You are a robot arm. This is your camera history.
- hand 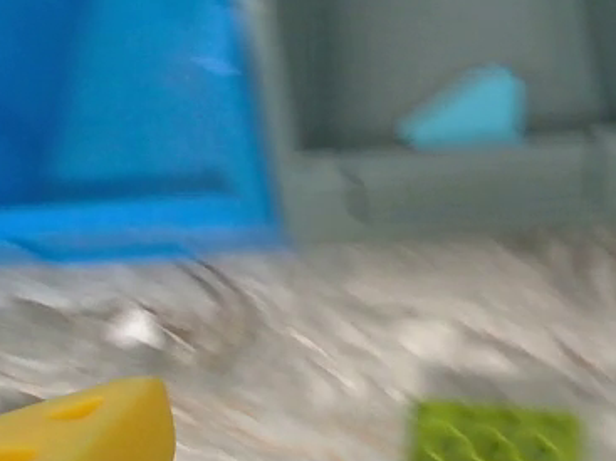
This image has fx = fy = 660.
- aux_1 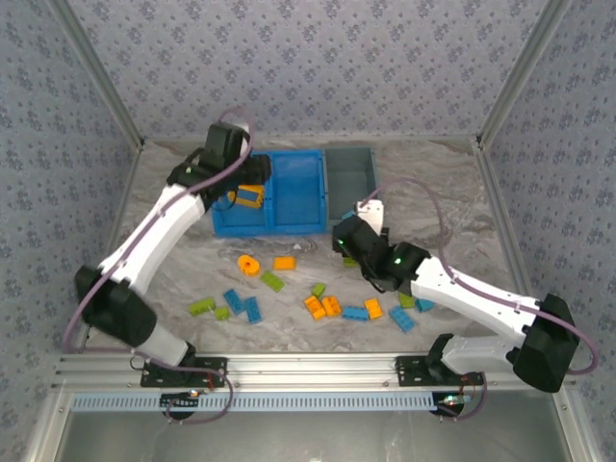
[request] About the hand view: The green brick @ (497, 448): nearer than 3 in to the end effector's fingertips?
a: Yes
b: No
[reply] b: No
